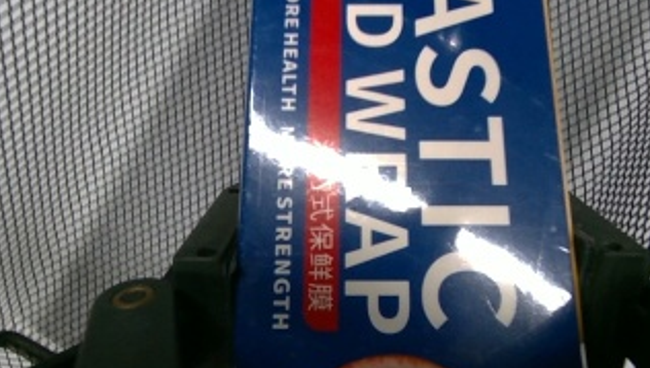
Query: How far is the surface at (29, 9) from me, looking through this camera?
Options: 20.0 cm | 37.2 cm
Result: 20.0 cm
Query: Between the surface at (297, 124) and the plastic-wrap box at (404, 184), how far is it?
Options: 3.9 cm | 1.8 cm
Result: 1.8 cm
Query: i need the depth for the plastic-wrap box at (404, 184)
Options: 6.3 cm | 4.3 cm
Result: 6.3 cm
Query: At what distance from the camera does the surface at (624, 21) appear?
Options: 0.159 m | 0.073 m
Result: 0.159 m
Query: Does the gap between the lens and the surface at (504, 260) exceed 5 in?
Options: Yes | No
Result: No
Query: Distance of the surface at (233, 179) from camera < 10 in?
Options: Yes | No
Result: Yes
